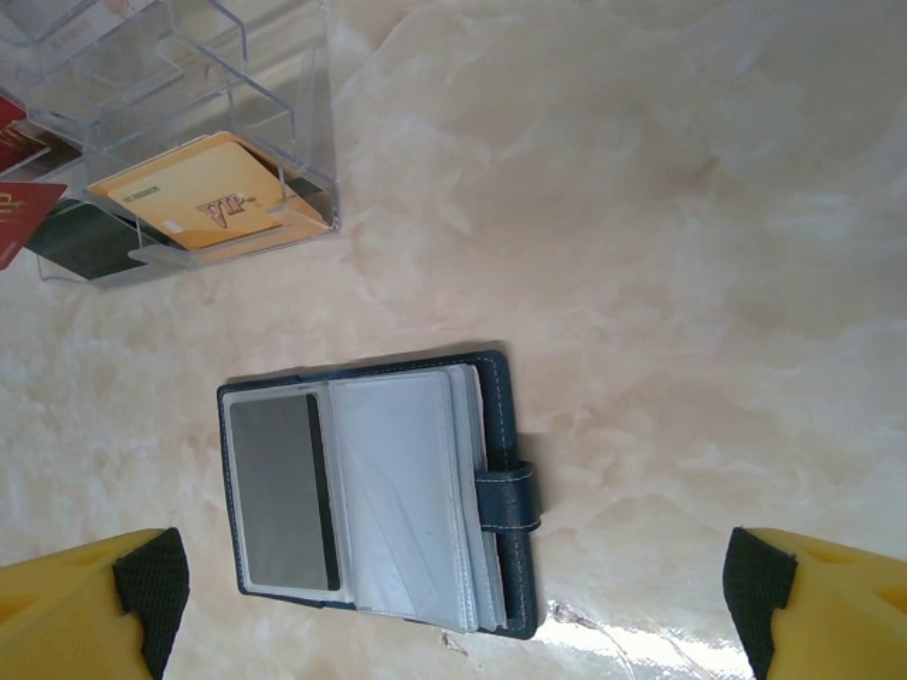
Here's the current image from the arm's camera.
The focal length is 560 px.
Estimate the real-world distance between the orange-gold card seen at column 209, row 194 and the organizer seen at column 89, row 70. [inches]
2.4 in
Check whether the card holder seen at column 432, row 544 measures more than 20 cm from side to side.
No
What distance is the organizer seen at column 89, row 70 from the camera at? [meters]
0.214 m
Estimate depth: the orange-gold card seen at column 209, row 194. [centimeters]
22.8 cm
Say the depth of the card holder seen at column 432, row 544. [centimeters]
20.6 cm
